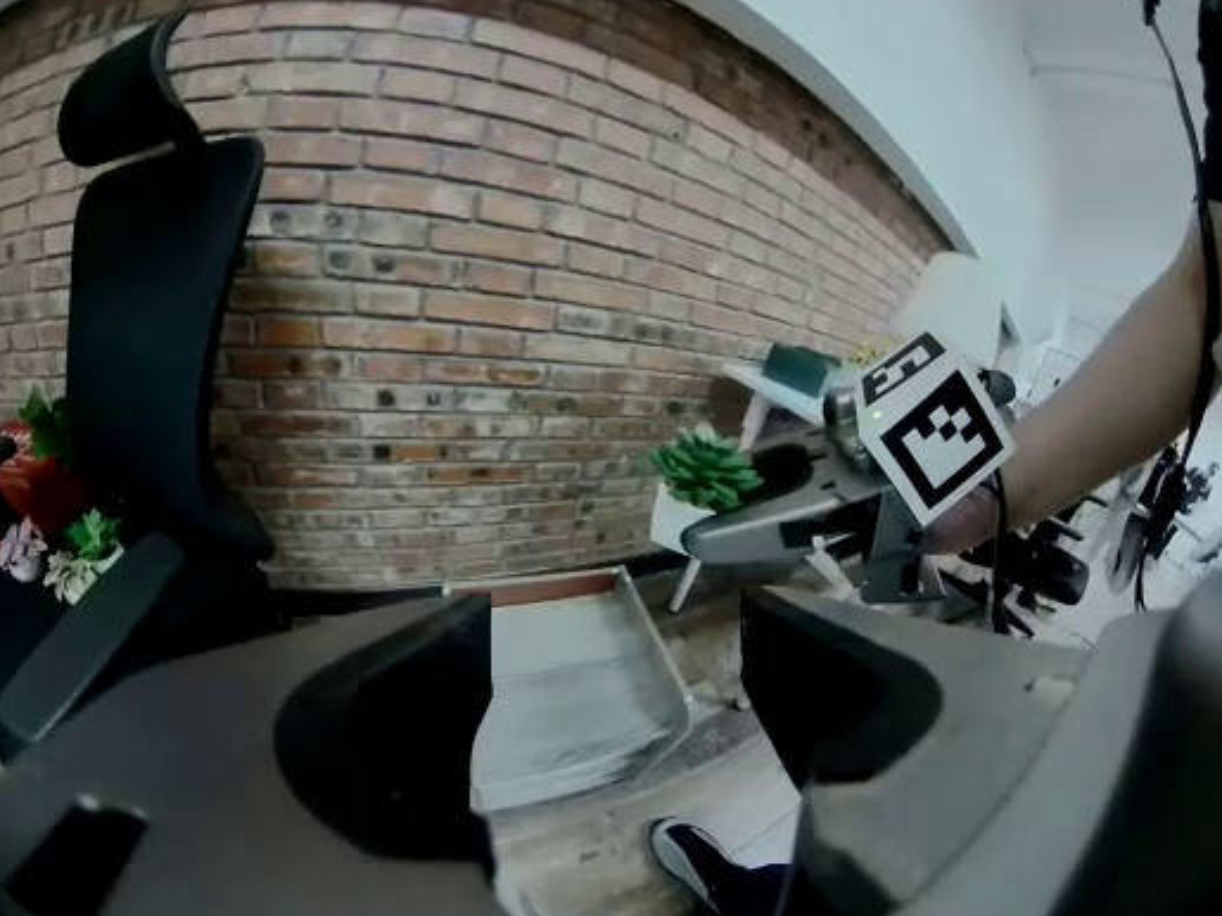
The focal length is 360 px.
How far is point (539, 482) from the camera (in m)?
0.83
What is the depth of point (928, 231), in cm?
108.1
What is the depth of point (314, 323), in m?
0.49
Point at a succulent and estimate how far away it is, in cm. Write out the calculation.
Pixel: (703, 466)
Edges: (670, 495), (741, 449)
Size in the image = sqrt((741 - 670)^2 + (495 - 449)^2) = 85 px
Actual size ≈ 5.6 cm
Depth = focal length * actual size / size in the image = 360 * 5.6 / 85 = 23.7 cm
